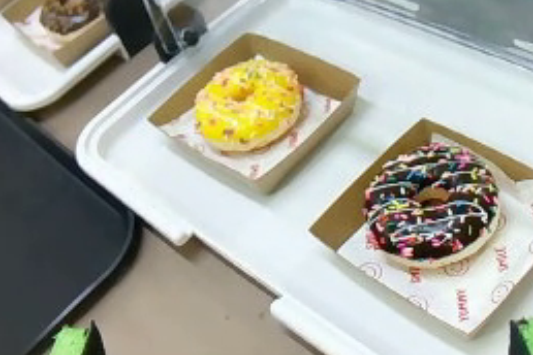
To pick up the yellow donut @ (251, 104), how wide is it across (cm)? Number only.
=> 9.0
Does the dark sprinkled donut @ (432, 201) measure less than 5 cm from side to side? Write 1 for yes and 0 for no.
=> 0
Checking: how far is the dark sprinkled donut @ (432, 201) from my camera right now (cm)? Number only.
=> 50.3
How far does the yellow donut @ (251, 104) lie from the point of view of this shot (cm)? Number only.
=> 61.1
